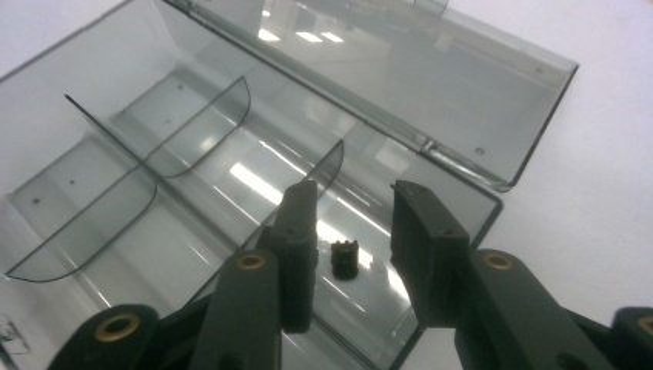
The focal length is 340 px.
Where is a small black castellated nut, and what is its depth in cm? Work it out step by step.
Location: (345, 259)
Edges: (344, 241), (344, 279)
Size in pixels = 279 - 241 = 38 px
Real size: about 1.6 cm
Distance from the camera = focal length * real size / size in pixels = 340 * 1.6 / 38 = 14.3 cm
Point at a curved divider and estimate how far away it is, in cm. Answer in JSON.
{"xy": [331, 165], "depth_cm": 14.3}
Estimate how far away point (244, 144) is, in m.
0.168
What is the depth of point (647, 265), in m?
0.136
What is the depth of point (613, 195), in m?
0.150
